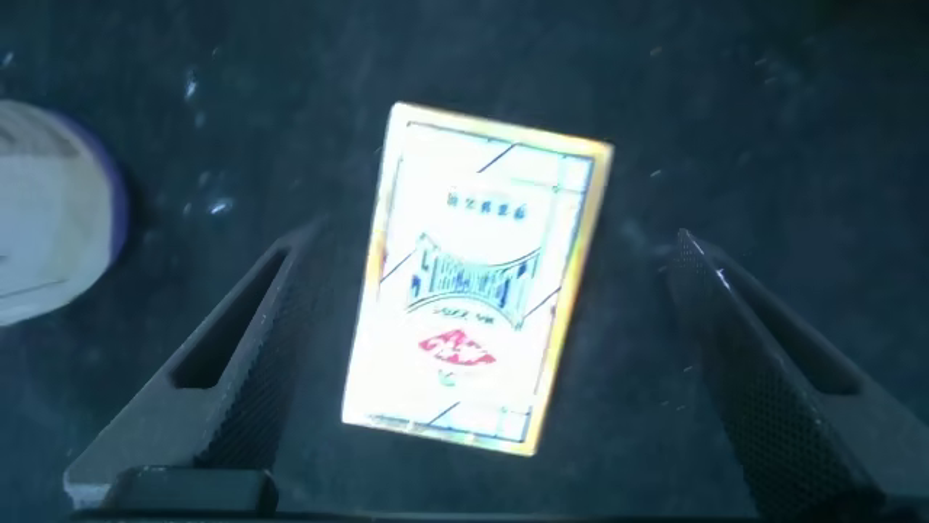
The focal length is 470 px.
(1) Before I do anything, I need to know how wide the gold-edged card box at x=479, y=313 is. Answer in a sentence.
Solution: A grasp on the gold-edged card box at x=479, y=313 requires a jaw opening of about 59 mm.
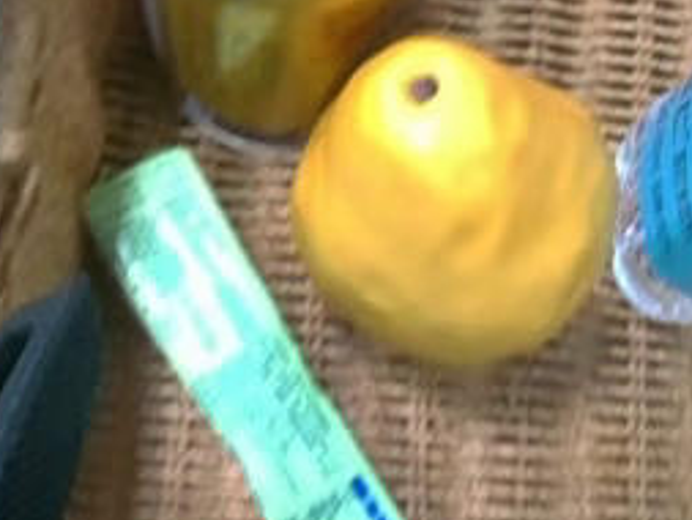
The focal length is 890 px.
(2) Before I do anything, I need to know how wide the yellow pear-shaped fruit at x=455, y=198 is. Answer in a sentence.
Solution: A grasp on the yellow pear-shaped fruit at x=455, y=198 requires a jaw opening of about 65 mm.
